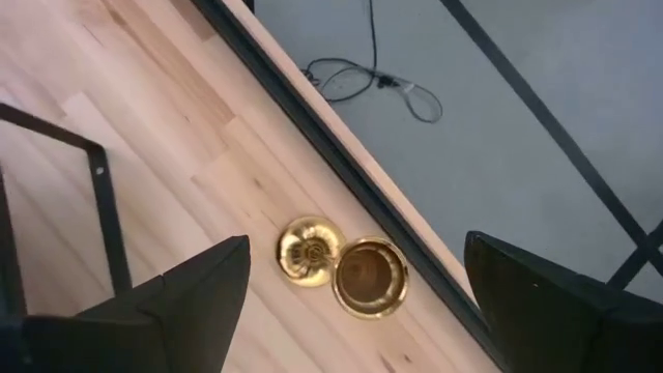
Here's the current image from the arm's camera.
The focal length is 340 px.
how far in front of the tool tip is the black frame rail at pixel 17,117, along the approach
11.3 cm
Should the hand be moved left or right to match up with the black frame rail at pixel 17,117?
left
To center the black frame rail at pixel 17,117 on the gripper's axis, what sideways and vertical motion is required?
20.4 cm left, 2.5 cm up
